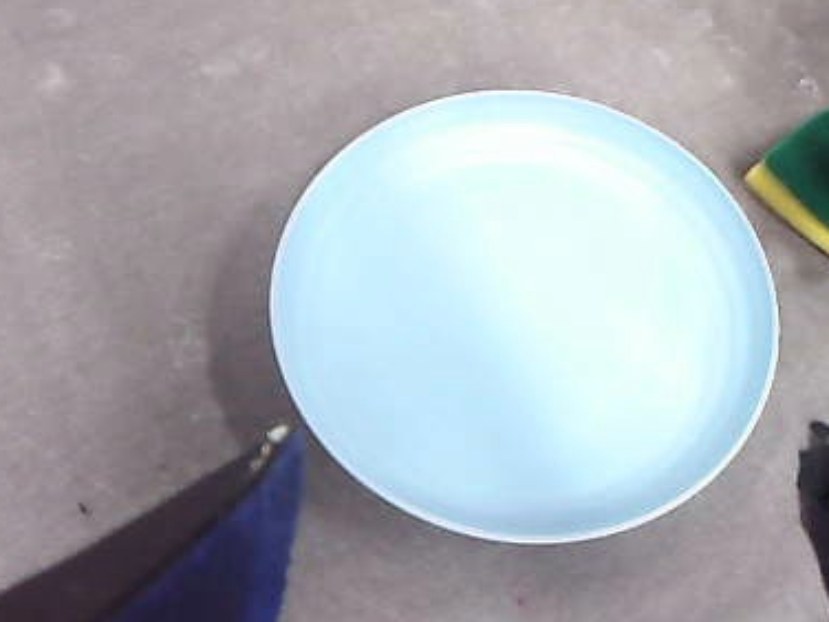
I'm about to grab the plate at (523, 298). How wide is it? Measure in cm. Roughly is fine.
20 cm
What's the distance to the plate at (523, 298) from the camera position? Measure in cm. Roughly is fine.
42 cm
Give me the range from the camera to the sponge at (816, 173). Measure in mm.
447 mm
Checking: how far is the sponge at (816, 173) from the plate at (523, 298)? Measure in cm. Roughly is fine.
14 cm
